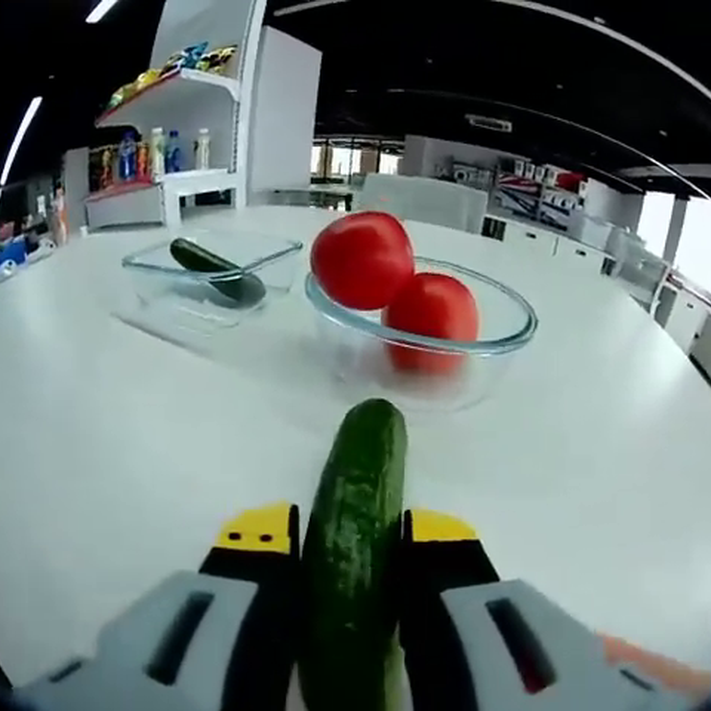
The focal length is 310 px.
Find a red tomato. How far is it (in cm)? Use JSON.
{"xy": [360, 258], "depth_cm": 18.1}
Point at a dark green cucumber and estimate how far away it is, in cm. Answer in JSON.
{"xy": [200, 255], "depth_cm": 31.5}
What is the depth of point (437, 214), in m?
0.951
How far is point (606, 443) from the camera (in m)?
0.171
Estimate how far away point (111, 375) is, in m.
0.198
